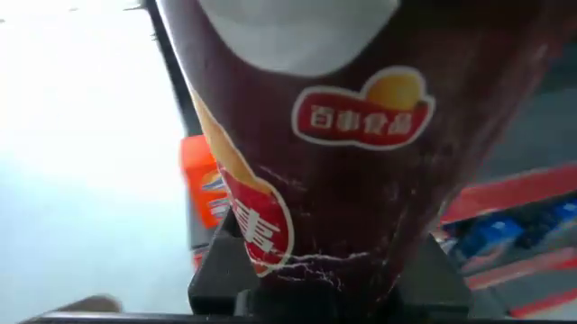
The picture puts the surface at (513, 171) at a depth of 16.3 in.
In camera coordinates, the surface at (523, 126) has a depth of 19.4 in.
Relative to the camera, the surface at (522, 132) sits at a depth of 18.9 in.
Seen from the camera, the surface at (196, 169) lies at a depth of 10.9 in.
